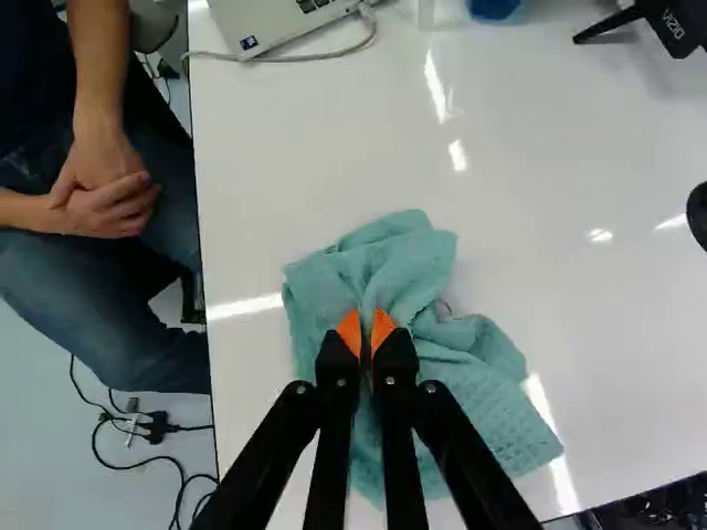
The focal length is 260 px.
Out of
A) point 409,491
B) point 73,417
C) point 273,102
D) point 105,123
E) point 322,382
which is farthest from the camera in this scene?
point 73,417

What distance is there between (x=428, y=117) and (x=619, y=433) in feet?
1.084

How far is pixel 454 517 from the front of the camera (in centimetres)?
19.4

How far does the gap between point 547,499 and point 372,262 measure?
8.87 inches

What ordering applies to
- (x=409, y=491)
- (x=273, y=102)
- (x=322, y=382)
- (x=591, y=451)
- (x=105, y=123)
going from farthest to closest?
(x=105, y=123), (x=273, y=102), (x=591, y=451), (x=322, y=382), (x=409, y=491)

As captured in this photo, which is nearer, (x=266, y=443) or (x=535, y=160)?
(x=266, y=443)

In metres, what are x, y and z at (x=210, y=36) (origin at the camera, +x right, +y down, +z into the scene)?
(-0.192, -0.298, 0.322)

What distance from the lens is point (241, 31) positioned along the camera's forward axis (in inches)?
12.10

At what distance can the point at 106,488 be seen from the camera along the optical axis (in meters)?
0.907

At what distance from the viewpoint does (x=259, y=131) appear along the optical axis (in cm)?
28.6

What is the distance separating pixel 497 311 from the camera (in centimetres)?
22.9

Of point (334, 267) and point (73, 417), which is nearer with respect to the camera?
point (334, 267)

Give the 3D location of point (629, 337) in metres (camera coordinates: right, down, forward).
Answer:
(0.224, 0.053, 0.218)

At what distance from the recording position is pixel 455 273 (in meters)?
0.239

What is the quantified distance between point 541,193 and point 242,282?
0.298 metres

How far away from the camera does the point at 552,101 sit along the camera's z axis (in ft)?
0.899

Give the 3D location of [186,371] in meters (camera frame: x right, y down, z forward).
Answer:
(-0.381, 0.207, 0.560)

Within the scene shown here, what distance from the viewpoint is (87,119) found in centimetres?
36.6

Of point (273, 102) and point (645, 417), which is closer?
point (645, 417)

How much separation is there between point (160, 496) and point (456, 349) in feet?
4.168

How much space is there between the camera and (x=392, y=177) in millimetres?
265

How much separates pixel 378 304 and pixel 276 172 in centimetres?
18.2

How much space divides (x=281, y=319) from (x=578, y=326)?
0.258m
